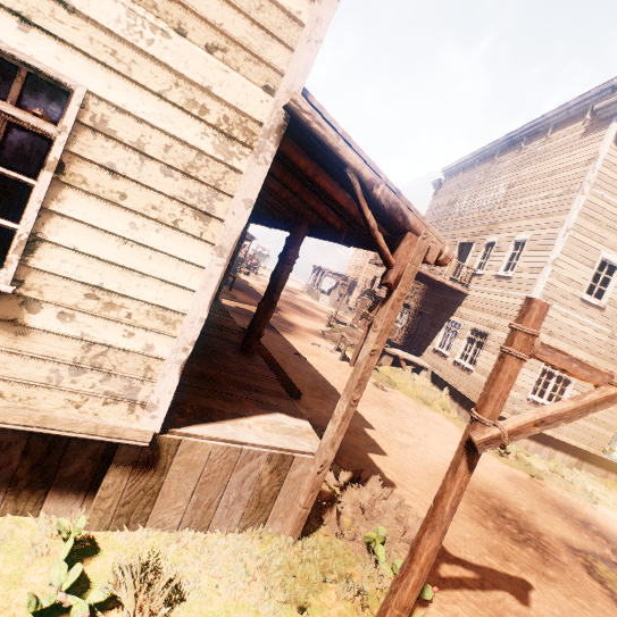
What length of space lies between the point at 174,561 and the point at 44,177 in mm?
3292

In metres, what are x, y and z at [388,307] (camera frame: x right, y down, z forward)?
(0.83, -0.02, 3.78)

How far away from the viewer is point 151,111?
104 inches

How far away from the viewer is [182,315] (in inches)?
123

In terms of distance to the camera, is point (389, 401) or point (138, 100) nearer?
point (138, 100)

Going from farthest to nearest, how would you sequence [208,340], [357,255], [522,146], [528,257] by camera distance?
[357,255] > [522,146] > [528,257] > [208,340]

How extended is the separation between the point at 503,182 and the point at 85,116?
18390 mm

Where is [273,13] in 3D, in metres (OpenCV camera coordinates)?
(-0.28, -2.33, 2.76)

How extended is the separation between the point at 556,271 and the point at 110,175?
13.5 m

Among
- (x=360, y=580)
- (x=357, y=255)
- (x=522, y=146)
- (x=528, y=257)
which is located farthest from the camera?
(x=357, y=255)

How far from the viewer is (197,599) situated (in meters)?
3.12

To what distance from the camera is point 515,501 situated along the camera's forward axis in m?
8.05

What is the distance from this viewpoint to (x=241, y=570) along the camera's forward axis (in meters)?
3.45

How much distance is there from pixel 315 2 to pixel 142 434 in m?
3.85

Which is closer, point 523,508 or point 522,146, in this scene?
point 523,508

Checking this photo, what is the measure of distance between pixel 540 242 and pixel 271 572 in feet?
44.2

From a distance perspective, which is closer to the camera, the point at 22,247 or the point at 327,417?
the point at 22,247

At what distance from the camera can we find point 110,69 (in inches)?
97.7

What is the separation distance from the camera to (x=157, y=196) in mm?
2809

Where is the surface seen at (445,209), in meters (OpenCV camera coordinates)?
(8.55, -6.17, 22.04)

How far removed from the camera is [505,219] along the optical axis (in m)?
15.4

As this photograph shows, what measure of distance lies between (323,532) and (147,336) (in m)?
3.18

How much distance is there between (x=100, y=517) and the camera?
332 cm
